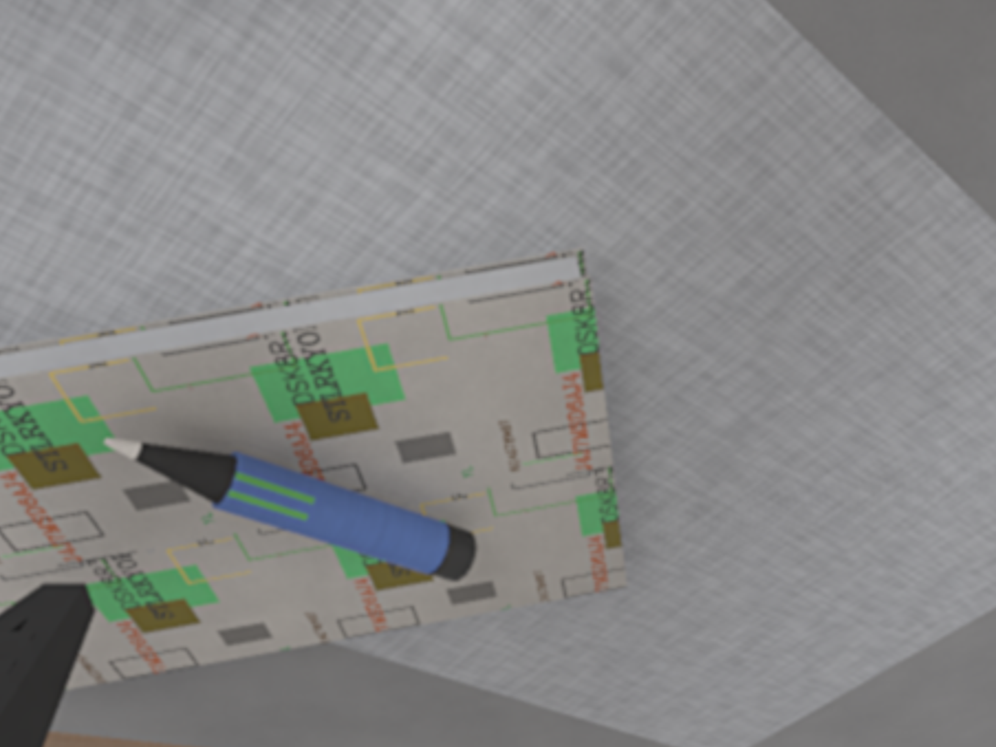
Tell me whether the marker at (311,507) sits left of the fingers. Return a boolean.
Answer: True
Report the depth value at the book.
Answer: 23.3 cm
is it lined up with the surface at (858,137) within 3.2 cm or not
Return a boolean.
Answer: False
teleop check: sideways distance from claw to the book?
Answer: 6.5 cm to the left
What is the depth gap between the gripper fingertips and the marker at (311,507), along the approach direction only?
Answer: 10.5 cm
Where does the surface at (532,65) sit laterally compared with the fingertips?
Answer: 0.5 cm to the left
